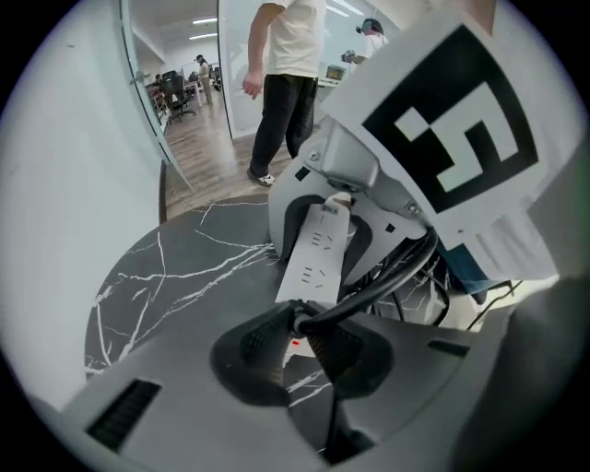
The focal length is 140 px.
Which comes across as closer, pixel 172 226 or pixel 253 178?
pixel 172 226

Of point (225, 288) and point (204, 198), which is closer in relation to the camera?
point (225, 288)

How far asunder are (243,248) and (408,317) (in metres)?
0.232

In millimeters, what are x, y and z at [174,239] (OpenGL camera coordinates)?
(-170, -4, -160)

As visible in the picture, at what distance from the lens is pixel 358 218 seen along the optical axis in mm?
109

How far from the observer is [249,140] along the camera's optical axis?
1586 mm

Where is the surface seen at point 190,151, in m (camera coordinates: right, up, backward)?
(-1.410, 1.141, -1.429)

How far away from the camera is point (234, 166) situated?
1311 millimetres

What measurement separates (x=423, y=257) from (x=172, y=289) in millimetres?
236

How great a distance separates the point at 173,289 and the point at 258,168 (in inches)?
46.64

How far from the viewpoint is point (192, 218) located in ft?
0.585

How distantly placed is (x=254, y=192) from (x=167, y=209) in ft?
2.834

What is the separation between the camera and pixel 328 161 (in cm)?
7.2

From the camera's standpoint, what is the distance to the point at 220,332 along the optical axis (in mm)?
117

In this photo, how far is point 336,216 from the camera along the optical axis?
0.533ft

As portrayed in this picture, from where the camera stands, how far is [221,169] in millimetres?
1280
